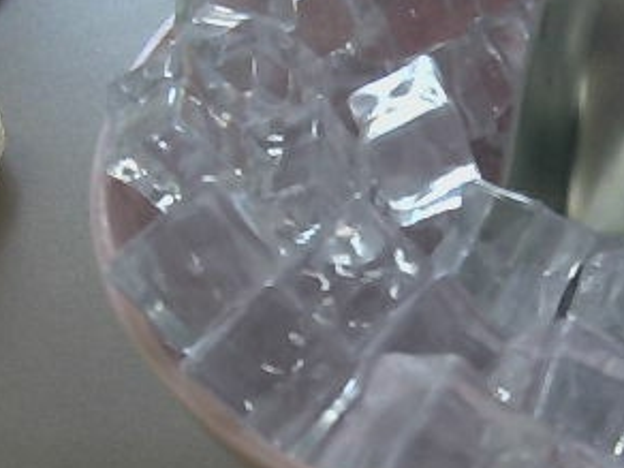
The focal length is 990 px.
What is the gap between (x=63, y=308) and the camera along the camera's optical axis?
0.312 meters

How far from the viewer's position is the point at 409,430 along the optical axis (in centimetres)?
14.3

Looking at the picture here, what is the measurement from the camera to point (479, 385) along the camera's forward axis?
5.86 inches

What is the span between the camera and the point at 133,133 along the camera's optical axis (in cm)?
17.6

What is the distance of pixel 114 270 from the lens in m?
0.163

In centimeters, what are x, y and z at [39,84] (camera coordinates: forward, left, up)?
(40.2, 10.4, 5.7)

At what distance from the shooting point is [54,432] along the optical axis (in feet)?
0.914

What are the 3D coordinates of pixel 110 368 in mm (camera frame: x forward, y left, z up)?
(292, 58, -39)

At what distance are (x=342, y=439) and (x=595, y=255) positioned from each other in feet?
0.219

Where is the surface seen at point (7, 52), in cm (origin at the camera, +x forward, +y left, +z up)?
(42.3, 12.2, 7.2)

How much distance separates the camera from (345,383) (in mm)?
157

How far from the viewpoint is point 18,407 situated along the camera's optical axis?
11.32 inches

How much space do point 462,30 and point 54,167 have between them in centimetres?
17.0

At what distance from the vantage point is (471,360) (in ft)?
0.513

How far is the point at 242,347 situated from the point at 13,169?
9.11 inches

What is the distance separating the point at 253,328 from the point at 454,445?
3.9cm
